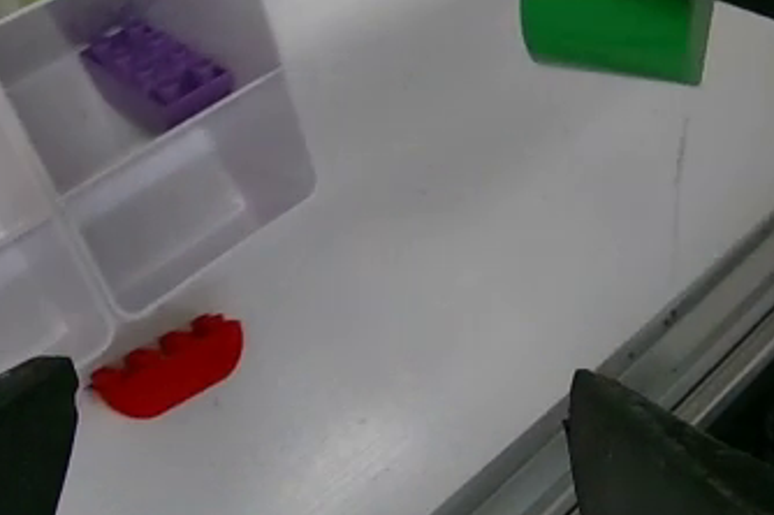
<question>If I flick the green lego near 596,19 sideways toward whichever left-or-right border of the image is farthest, does it go left or right?</question>
<answer>Left</answer>
<question>In image terms, which way, right or left, should the gripper shift to go from the green lego near 596,19 over to the red lego near 163,374?</question>
<answer>Left</answer>
<question>In 'the green lego near 596,19 is ___ the camera than the purple lego near 149,73', which phrase, closer to or farther from, would make the sentence right?</question>
<answer>Closer to</answer>
<question>Someone sees this photo directly on a screen. Which half, right or left, should they look at to find the purple lego near 149,73?</question>
<answer>Left</answer>
<question>Suppose we store range-from-camera for the red lego near 163,374 and the green lego near 596,19. Which gets the minimum of the two ranges, the green lego near 596,19 or the red lego near 163,374?</question>
<answer>The green lego</answer>
<question>If the gripper sweeps from the far right of the camera view to the far left, does it pass the purple lego near 149,73 after or before passing its current position?</question>
<answer>After</answer>
